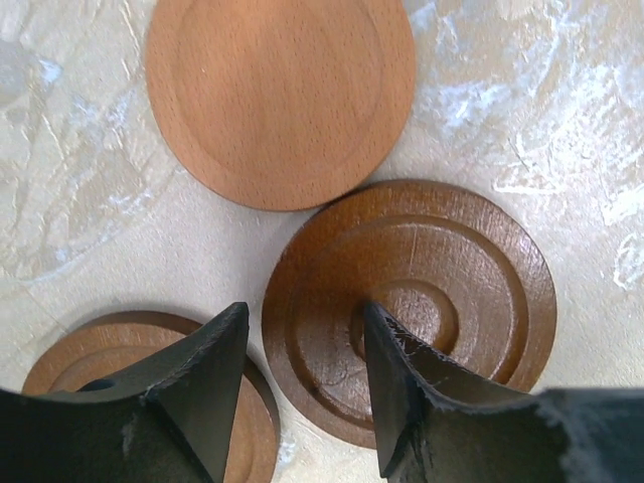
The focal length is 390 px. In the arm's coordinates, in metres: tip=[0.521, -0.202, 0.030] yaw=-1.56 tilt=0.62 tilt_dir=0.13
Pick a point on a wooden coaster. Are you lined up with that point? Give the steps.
Wooden coaster: pixel (426, 249)
Where the gripper would land if it went straight down: (305, 310)
Gap right in the image ≈ 0.044 m
Gap up in the image ≈ 0.025 m
Image right, in the arm's axes = (cos(yaw), sin(yaw)) = (cos(-1.56), sin(-1.56)) = (0.011, -1.000)
Image up, in the arm's axes = (-sin(yaw), cos(yaw)) = (1.000, 0.011)
Move = gap right × image right + gap up × image up = 0.044 × (0.011, -1.000) + 0.025 × (1.000, 0.011) = (0.025, -0.044) m
Goal = tip + move = (0.521, -0.202) + (0.025, -0.044) = (0.546, -0.246) m
Length of the move = √(0.025² + (-0.044)²) = 0.051 m
Lined up (within 0.02 m)? 0.051 ≥ 0.02, so no
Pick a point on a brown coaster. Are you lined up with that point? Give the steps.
Brown coaster: pixel (115, 341)
Where the gripper would land if it went straight down: (305, 310)
Gap right in the image ≈ -0.074 m
Gap up in the image ≈ -0.014 m
Image right, in the arm's axes = (cos(yaw), sin(yaw)) = (cos(-1.56), sin(-1.56)) = (0.011, -1.000)
Image up, in the arm's axes = (-sin(yaw), cos(yaw)) = (1.000, 0.011)
Move = gap right × image right + gap up × image up = -0.074 × (0.011, -1.000) + (-0.014) × (1.000, 0.011) = (-0.015, 0.074) m
Goal = tip + move = (0.521, -0.202) + (-0.015, 0.074) = (0.506, -0.128) m
Length of the move = √((-0.015)² + 0.074²) = 0.076 m
Lined up (within 0.02 m)? 0.076 ≥ 0.02, so no
